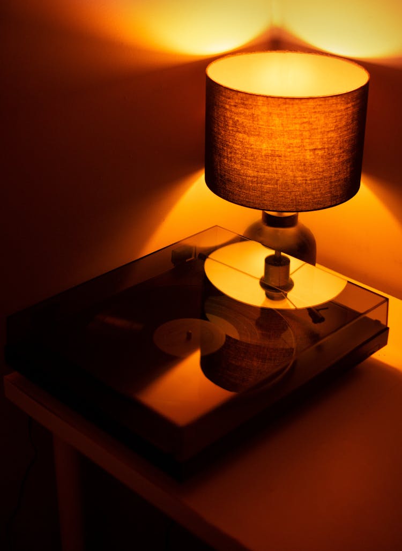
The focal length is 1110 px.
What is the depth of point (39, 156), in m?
1.601
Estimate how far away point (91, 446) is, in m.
1.434
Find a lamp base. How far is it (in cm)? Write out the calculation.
Location: (284, 235)
Edges: (254, 222), (316, 250)
Size in the image = √((316 − 254)² + (250 − 222)²) = 68 px
Physical size ≈ 10.6 cm
Distance from the camera = focal length × physical size / size in the image = 1110 × 10.6 / 68 = 173.0 cm
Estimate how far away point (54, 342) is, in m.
1.505
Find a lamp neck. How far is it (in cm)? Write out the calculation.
Location: (280, 218)
Edges: (262, 218), (297, 219)
Size in the image = √((297 − 262)² + (219 − 218)²) = 35 px
Physical size ≈ 5.5 cm
Distance from the camera = focal length × physical size / size in the image = 1110 × 5.5 / 35 = 174.4 cm
